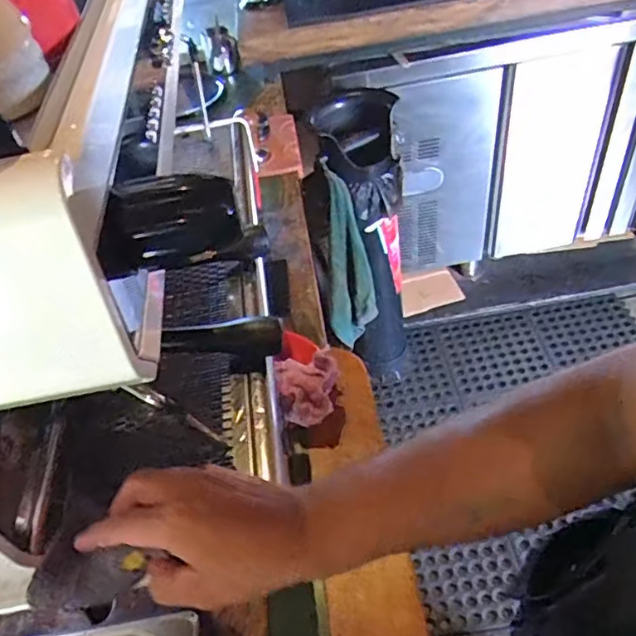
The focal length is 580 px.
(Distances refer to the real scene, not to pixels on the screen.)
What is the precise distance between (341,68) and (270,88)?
0.17 meters

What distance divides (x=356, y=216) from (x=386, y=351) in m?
0.56

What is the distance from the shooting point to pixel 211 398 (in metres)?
0.54

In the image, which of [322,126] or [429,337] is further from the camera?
[429,337]

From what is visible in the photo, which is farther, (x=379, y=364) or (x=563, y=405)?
(x=379, y=364)

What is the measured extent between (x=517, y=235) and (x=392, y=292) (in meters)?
0.58

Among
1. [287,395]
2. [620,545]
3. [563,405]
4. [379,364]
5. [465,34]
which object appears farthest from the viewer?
[379,364]

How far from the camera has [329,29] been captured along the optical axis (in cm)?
113.0

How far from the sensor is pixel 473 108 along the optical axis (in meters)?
1.40

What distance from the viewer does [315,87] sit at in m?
1.32

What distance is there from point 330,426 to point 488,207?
120.2 cm

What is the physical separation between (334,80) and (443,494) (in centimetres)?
110.4

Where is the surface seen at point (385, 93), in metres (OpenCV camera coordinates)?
(0.151, -0.507, 1.296)

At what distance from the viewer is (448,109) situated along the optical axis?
1.41m

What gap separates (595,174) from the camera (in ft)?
5.46

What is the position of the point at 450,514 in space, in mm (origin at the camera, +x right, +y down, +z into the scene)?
(85, 126, 369)

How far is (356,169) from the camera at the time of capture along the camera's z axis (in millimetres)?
1248

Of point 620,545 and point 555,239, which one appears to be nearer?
point 620,545

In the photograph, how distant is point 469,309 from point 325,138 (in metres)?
0.86

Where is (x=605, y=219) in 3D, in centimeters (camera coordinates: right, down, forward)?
(89.8, -30.8, 179.0)

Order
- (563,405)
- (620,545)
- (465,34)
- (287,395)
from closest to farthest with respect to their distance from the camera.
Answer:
(620,545), (563,405), (287,395), (465,34)

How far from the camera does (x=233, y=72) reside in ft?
4.29

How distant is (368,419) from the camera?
663 millimetres
